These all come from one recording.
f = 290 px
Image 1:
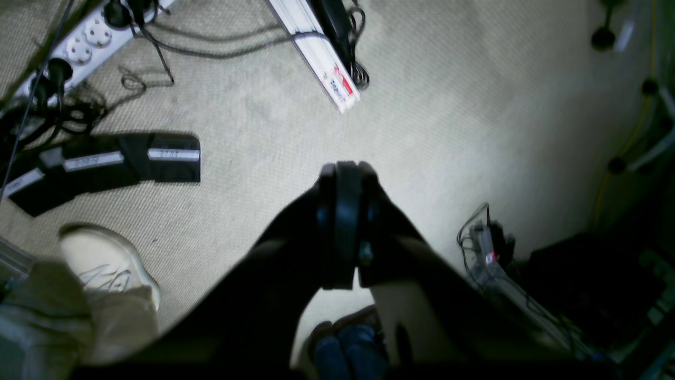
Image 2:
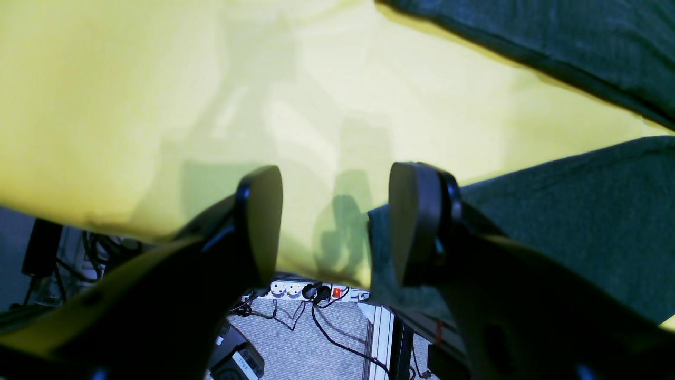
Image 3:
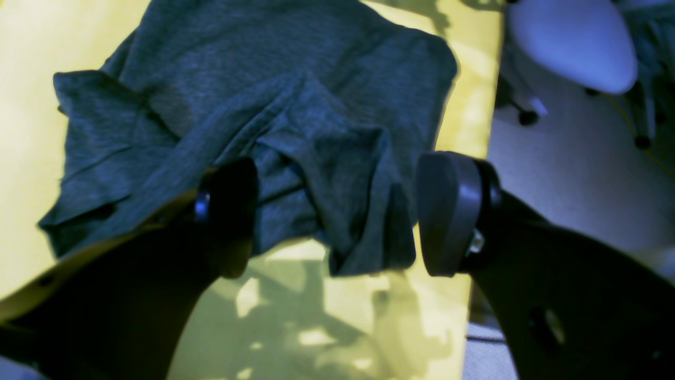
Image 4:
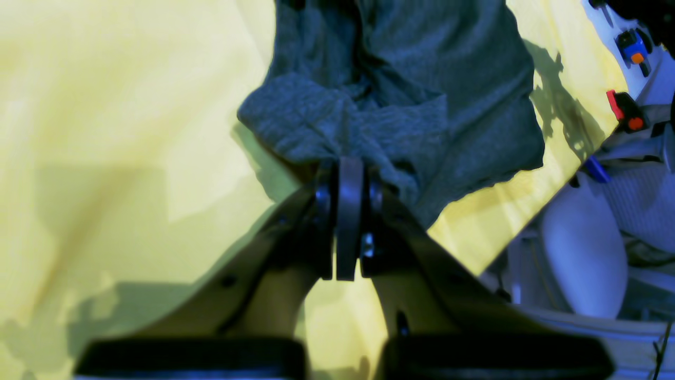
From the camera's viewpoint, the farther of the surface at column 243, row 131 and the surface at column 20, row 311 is the surface at column 243, row 131.
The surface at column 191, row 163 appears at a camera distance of 15 centimetres.
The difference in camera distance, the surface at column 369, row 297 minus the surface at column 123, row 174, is 5 centimetres.
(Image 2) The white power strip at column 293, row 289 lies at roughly 78 centimetres from the camera.
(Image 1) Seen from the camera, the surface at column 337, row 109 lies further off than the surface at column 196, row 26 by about 14 centimetres.
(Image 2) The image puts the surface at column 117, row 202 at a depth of 15 centimetres.
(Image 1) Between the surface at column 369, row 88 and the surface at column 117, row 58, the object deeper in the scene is the surface at column 369, row 88.
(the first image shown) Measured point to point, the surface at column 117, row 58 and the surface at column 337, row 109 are 36 centimetres apart.
